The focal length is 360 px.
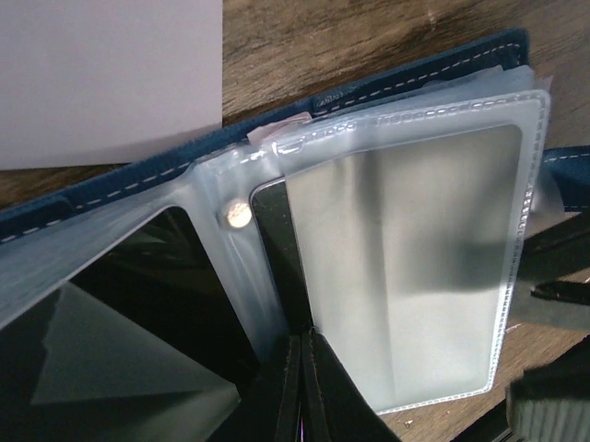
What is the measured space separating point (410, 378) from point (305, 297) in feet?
0.166

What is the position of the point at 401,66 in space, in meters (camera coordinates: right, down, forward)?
(0.021, -0.032, 0.073)

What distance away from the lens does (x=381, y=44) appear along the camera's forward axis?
70mm

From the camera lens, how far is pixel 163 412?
64 mm

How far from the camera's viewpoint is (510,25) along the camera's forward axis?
0.273 feet

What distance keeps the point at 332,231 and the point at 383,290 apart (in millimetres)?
23

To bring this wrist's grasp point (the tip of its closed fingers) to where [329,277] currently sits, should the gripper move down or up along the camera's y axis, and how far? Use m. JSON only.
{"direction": "up", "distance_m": 0.022}

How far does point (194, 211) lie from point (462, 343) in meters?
0.085

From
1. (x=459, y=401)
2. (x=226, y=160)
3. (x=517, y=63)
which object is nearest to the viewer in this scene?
(x=226, y=160)

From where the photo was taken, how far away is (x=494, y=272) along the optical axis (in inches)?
3.49

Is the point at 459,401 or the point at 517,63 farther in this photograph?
the point at 459,401

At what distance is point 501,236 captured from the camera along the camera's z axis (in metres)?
0.082

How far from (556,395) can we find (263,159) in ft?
0.219

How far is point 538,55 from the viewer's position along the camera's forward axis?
0.302 feet

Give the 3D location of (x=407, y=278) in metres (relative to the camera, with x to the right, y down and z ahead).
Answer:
(0.026, 0.013, 0.086)

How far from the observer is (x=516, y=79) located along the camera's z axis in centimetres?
6.9

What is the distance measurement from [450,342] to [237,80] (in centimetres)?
8.8

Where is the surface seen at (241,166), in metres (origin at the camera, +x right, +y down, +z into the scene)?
(-0.010, -0.010, 0.064)

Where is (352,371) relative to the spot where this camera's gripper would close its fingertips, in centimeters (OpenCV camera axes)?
(1.5, 0.8, 0.8)

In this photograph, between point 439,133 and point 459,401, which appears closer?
point 439,133

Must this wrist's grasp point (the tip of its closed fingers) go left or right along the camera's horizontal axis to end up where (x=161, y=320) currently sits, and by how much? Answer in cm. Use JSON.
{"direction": "left", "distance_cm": 2.3}

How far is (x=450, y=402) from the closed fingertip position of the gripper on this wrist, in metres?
0.120

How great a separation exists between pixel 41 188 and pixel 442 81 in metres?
0.078

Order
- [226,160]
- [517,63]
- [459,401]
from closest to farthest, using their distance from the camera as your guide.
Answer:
[226,160], [517,63], [459,401]

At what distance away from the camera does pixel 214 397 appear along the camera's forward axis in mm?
72

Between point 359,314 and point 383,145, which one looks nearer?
point 383,145

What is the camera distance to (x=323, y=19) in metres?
0.063
